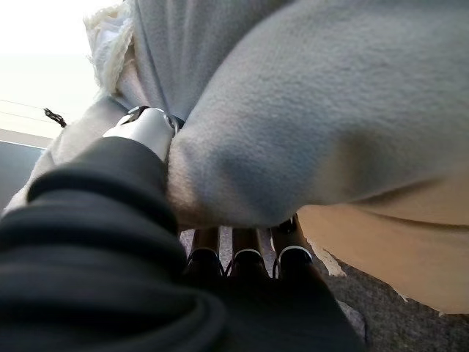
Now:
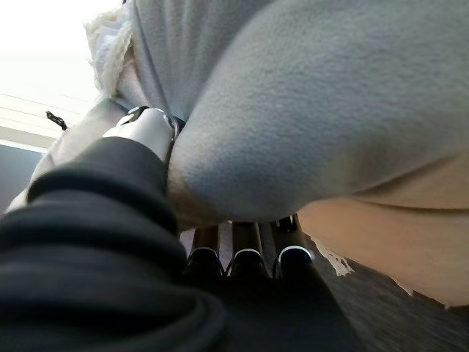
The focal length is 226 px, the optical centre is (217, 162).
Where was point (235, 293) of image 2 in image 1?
on the gripper
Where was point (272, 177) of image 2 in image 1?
moved
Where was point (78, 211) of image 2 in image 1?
on the gripper
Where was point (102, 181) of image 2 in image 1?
on the gripper
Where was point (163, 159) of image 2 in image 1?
on the gripper
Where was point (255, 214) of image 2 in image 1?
on the gripper
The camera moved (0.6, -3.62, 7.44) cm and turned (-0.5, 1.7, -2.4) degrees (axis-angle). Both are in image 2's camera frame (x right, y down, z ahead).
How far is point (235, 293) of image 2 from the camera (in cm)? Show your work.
Same point in image 1: it moves with the camera, so can't triangulate
Depth by eye ≈ 6.6 cm
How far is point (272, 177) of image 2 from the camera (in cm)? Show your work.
Same point in image 1: it moved, so can't triangulate
Depth by eye ≈ 6.2 cm
